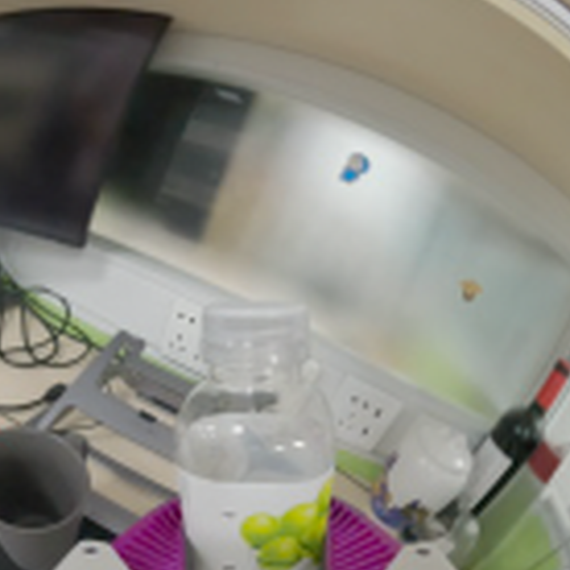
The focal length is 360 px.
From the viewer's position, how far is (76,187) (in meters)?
0.375

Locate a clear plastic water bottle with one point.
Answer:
[254, 518]

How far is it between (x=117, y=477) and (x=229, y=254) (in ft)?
0.940

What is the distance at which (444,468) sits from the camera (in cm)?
31.3

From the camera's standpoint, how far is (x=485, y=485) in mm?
346

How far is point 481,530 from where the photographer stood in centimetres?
30.2

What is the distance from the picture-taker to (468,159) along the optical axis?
0.368 meters

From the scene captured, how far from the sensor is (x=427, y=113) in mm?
364

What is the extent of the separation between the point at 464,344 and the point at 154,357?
41.1 cm

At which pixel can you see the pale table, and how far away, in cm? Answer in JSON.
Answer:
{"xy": [10, 340], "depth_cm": 39.3}

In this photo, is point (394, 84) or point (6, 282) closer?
point (394, 84)

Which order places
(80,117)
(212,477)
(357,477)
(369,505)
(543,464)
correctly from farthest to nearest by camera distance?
(357,477)
(369,505)
(80,117)
(543,464)
(212,477)

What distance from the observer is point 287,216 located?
0.424 meters

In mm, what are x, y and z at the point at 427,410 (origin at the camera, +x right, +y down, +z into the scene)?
(188, 154, 420)

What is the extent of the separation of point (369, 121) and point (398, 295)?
209mm

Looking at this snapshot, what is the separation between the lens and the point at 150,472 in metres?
0.307

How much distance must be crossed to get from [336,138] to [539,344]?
373 millimetres

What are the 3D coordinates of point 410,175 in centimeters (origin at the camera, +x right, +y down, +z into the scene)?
(14.6, -13.1, 38.9)

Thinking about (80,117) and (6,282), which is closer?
(80,117)

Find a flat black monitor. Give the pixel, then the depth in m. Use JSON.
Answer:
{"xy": [26, 117], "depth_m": 0.330}
